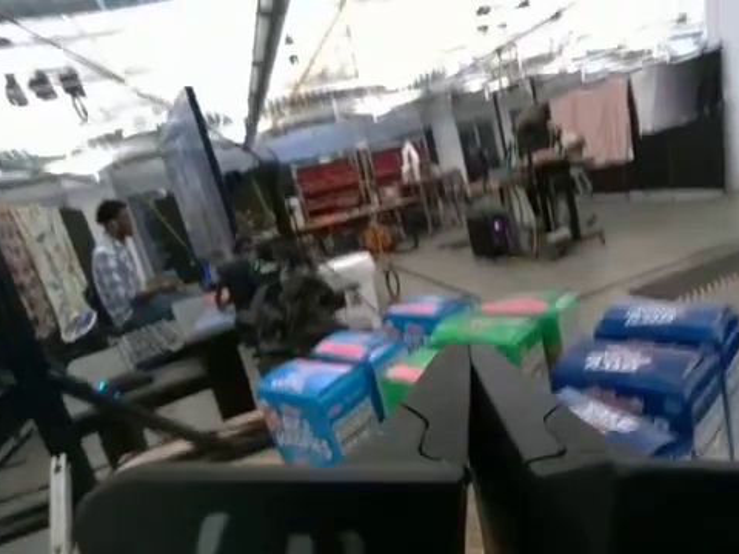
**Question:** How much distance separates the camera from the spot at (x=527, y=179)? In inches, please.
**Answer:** It's roughly 171.3 inches from the lens.

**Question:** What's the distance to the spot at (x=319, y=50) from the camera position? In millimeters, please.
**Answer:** It's roughly 4718 millimeters from the lens.

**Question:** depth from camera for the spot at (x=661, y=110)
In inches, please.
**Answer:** It's 160.5 inches away.

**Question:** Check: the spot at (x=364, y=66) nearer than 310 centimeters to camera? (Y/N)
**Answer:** N

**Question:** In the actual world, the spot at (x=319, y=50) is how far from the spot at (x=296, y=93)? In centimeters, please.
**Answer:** 45.1 centimeters or so.

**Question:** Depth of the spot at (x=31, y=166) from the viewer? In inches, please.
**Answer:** Its depth is about 168.5 inches.

